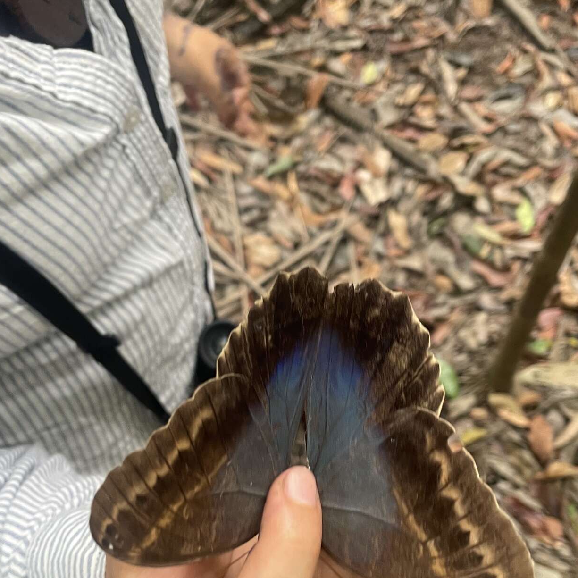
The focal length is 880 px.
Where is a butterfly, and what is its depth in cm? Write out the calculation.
Pixel: (349, 446)
Endpoints: (171, 415), (523, 543)
Size in the image = √((523 - 171)² + (543 - 415)²) = 375 px
Actual size ≈ 11.1 cm
Depth = focal length · actual size / size in the image = 880 · 11.1 / 375 = 26.0 cm
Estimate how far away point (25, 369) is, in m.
0.346
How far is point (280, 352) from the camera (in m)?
0.277
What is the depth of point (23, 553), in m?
0.311
